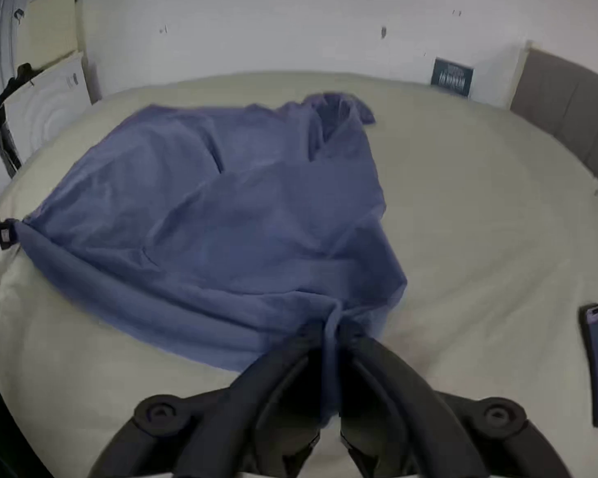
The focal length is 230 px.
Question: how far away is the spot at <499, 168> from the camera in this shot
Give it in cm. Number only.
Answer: 26.4

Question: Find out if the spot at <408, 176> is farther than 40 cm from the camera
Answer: no

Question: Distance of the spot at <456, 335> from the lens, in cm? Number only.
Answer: 13.9

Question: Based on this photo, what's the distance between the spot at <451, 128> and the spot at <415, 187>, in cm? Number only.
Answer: 26.2

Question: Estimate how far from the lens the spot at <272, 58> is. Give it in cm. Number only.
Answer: 74.1

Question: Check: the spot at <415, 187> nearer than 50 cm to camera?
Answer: yes

